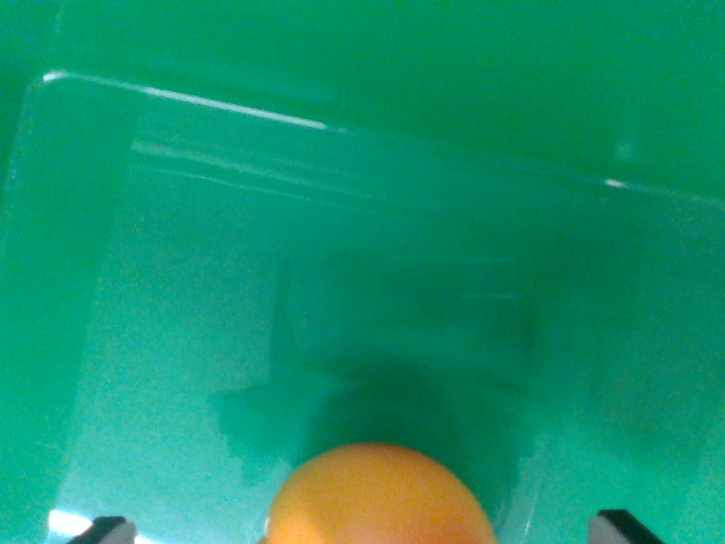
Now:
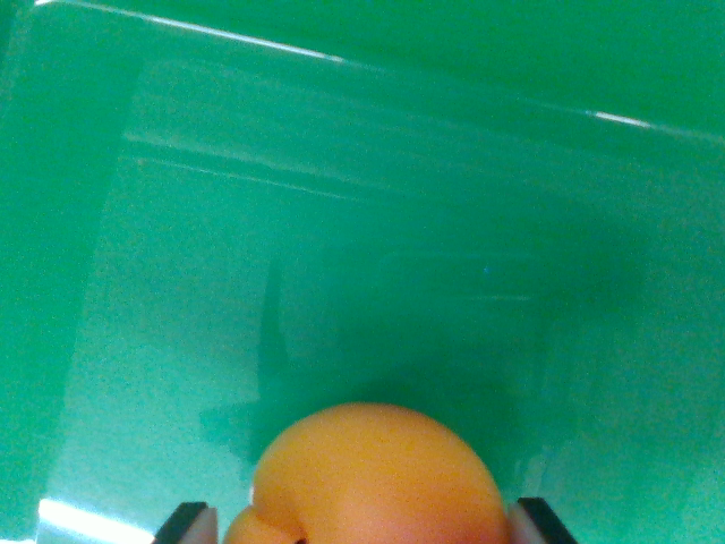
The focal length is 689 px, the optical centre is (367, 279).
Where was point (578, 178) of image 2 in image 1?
[532, 227]
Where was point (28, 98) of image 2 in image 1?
[39, 162]
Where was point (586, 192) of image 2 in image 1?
[540, 239]
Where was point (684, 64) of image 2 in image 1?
[619, 131]
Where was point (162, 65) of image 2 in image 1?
[159, 131]
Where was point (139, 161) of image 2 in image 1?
[140, 218]
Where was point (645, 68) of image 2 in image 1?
[586, 134]
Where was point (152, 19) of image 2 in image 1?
[151, 92]
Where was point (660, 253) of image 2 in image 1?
[607, 293]
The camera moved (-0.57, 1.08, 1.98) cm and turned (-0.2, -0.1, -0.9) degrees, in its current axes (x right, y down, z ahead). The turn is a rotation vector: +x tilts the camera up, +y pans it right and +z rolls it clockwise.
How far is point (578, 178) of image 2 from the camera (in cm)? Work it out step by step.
Match in image 1: (532, 227)
Lens distortion: small
With the camera's turn undone = (532, 227) rotated by (0.2, 0.1, 0.9) degrees = (534, 227)
Disparity in y = 227 - 178 = 49 px
Pixels from centre = 227 - 279 = -52 px
Depth = (focal length * move down - pixels from centre * move ahead) / disparity = (689 * 1.08 - (-52) * 1.98) / 49 = (744.12 - (-102.96)) / 49 = 847.08 / 49 = 17.3 cm
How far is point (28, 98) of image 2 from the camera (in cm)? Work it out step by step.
Match in image 1: (39, 162)
Lens distortion: small
With the camera's turn undone = (39, 162) rotated by (0.2, 0.1, 0.9) degrees = (42, 154)
Disparity in y = 154 - 98 = 56 px
Pixels from centre = 154 - 279 = -125 px
Depth = (focal length * move down - pixels from centre * move ahead) / disparity = (689 * 1.08 - (-125) * 1.98) / 56 = (744.12 - (-247.5)) / 56 = 991.62 / 56 = 17.7 cm
